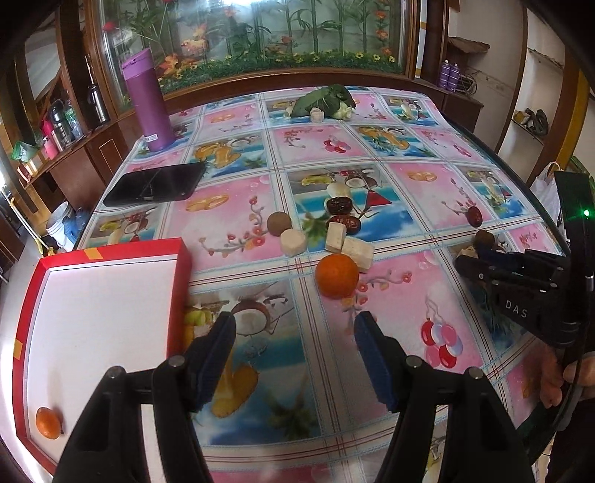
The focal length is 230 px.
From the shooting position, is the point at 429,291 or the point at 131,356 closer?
the point at 131,356

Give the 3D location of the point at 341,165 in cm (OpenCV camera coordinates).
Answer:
(6.3, -12.1, 28.4)

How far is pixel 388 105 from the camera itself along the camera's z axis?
43.5cm

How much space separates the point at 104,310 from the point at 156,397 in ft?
0.599

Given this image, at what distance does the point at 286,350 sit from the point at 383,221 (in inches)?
6.30

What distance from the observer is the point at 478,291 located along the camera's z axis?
0.169m

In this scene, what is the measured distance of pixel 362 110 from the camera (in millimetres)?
424

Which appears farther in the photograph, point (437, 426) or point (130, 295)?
point (130, 295)

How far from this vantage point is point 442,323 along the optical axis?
0.157 metres

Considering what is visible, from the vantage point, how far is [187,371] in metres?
0.066

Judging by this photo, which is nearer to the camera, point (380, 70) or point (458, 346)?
point (458, 346)

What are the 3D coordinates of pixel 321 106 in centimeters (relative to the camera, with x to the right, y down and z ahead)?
(5.4, -29.6, 37.9)

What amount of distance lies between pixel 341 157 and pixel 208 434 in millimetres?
346

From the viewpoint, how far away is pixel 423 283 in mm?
181

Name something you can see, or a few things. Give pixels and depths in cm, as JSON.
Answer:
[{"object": "red-rimmed white tray", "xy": [179, 282], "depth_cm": 16.5}, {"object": "black tablet", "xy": [156, 185], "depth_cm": 26.9}, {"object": "orange", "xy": [337, 275], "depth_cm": 16.0}, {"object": "purple bottle", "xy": [148, 102], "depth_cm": 28.8}, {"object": "brown fruit", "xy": [279, 223], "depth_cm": 20.6}]

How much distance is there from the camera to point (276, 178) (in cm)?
27.0

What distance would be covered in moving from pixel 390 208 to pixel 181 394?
24.9 cm

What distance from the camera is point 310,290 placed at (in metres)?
0.183
